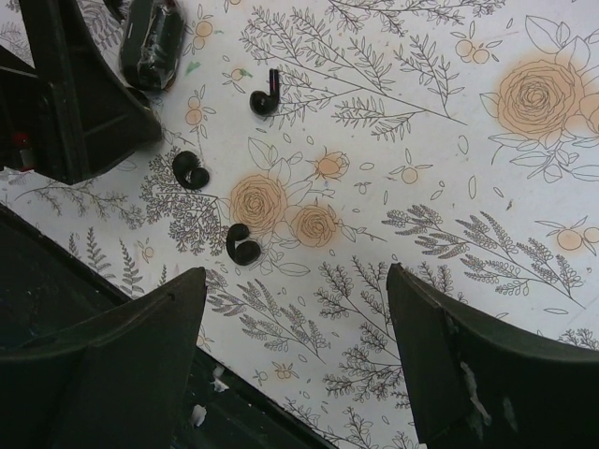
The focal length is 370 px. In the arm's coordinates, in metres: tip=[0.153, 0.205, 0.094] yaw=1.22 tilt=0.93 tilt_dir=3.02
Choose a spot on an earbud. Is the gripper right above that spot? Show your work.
Earbud: at (248, 252)
Going straight down, the gripper lands at: (337, 261)
Gap right in the image ≈ -0.055 m
Gap up in the image ≈ 0.005 m
Image right, in the arm's axes = (cos(yaw), sin(yaw)) = (cos(1.22), sin(1.22)) = (0.344, 0.939)
Image up, in the arm's axes = (-sin(yaw), cos(yaw)) = (-0.939, 0.344)
Move = gap right * image right + gap up * image up = -0.055 * (0.344, 0.939) + 0.005 * (-0.939, 0.344) = (-0.024, -0.050) m
Target = tip + move = (0.153, 0.205) + (-0.024, -0.050) = (0.129, 0.155) m
Distance to move = sqrt((-0.024)^2 + (-0.050)^2) = 0.055 m
Lined up (within 0.02 m)? 0.055 >= 0.02, so no
